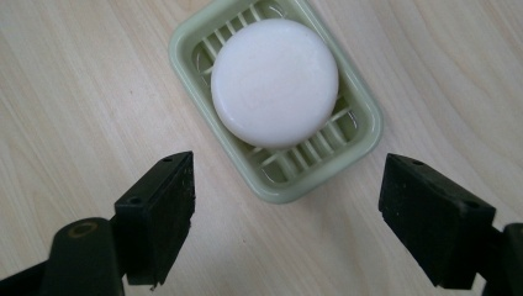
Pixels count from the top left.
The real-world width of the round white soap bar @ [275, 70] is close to 62 millimetres.
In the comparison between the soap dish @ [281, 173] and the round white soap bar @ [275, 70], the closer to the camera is the round white soap bar.
